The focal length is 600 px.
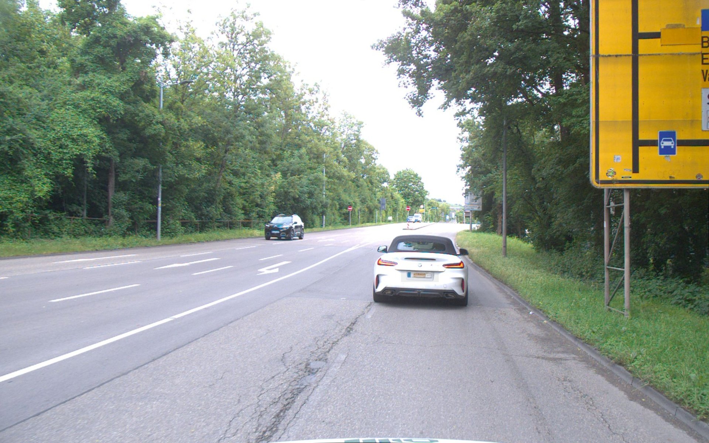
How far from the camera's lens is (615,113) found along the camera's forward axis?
9391 millimetres

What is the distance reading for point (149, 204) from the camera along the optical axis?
106 feet

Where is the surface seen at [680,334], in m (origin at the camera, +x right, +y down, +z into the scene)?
(3.63, 1.26, 6.76)

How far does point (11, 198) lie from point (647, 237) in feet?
66.0

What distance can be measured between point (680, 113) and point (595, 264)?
6.36 metres

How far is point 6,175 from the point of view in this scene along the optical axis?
20.9 m

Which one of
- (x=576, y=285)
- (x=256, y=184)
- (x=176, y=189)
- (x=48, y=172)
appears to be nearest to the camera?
(x=576, y=285)

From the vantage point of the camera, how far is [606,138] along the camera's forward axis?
9.38 meters

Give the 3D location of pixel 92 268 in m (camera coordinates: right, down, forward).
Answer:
(-7.66, 1.37, 17.05)

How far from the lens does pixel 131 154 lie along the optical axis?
2749 cm

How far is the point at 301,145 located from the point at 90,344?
180 feet

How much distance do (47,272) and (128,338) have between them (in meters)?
9.58

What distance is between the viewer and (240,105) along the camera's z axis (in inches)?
1453

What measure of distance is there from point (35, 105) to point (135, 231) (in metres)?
8.23

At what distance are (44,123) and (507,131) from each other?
18736mm

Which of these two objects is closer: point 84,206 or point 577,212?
point 577,212

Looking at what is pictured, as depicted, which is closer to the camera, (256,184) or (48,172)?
(48,172)

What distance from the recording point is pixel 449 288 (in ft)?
34.8

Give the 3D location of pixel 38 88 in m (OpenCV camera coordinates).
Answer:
(-14.22, -5.43, 26.31)

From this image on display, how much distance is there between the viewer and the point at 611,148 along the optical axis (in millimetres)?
9370

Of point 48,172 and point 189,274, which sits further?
point 48,172

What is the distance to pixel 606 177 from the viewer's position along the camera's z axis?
9383 mm

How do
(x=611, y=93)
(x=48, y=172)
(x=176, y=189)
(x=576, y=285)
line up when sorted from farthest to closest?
(x=176, y=189)
(x=48, y=172)
(x=576, y=285)
(x=611, y=93)
